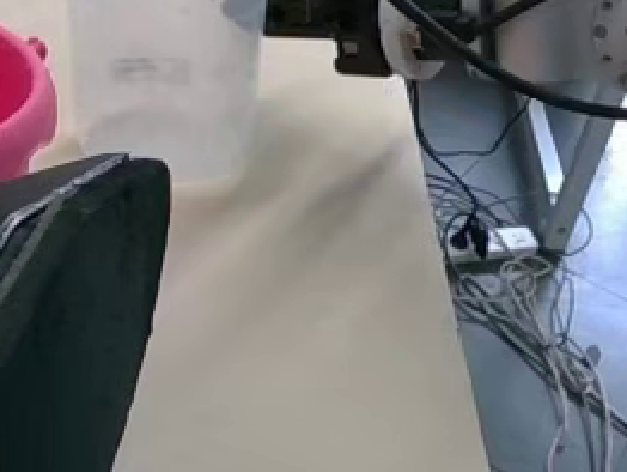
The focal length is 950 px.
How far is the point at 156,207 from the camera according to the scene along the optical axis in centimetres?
10.4

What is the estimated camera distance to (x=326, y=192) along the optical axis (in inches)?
16.54

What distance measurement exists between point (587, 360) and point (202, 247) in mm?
1076

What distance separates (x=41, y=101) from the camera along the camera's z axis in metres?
0.309

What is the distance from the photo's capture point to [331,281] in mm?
384

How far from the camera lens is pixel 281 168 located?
0.431 m

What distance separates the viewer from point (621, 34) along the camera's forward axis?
1.217 ft

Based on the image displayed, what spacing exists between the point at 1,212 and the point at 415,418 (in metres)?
0.267

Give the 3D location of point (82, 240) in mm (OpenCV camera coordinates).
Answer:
(-19, 0, 80)

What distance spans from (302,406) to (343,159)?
0.457 ft

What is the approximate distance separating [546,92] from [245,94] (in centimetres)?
13.2

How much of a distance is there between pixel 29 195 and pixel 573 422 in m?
1.256

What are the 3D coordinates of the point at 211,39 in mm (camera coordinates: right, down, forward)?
(-42, -80, 391)

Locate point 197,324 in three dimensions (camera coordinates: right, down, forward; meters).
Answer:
(-0.042, 0.032, 0.359)

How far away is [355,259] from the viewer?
0.393 metres

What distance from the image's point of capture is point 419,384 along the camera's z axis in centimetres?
34.6

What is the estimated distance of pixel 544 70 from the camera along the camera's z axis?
39.4 centimetres

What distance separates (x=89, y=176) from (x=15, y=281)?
0.021m
